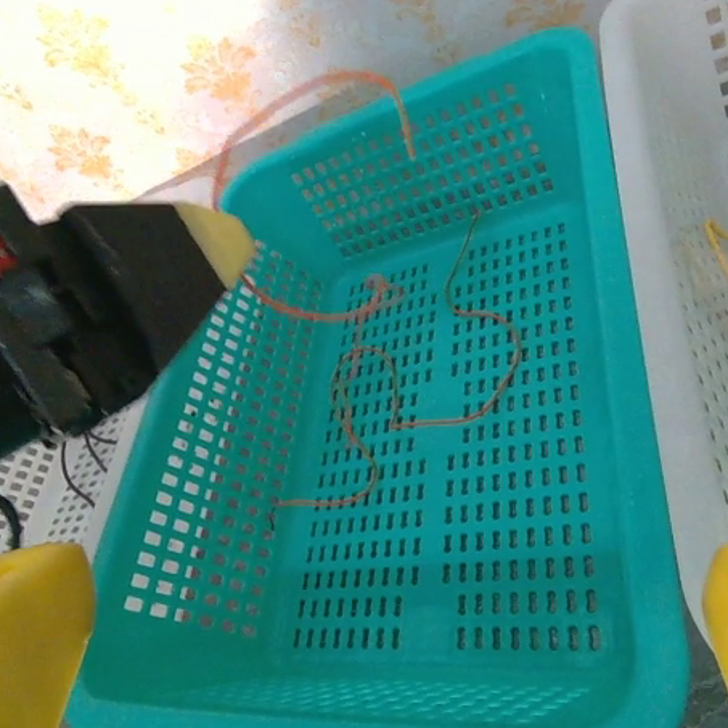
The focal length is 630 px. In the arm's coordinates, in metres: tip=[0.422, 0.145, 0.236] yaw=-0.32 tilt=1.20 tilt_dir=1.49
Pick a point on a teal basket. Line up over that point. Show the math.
Teal basket: pixel (498, 590)
Spot straight below the gripper: (613, 692)
Gap right in the image ~ -0.069 m
Gap up in the image ~ 0.063 m
Image right, in the arm's axes = (cos(yaw), sin(yaw)) = (cos(-0.32), sin(-0.32)) = (0.949, -0.315)
Image up, in the arm's axes = (-sin(yaw), cos(yaw)) = (0.315, 0.949)
Move = gap right * image right + gap up * image up = -0.069 * (0.949, -0.315) + 0.063 * (0.315, 0.949) = (-0.046, 0.082) m
Goal = tip + move = (0.422, 0.145) + (-0.046, 0.082) = (0.376, 0.227) m
Distance to move = sqrt((-0.046)**2 + 0.082**2) = 0.094 m
Lined up before the move (within 0.02 m)? 0.094 >= 0.02, so no
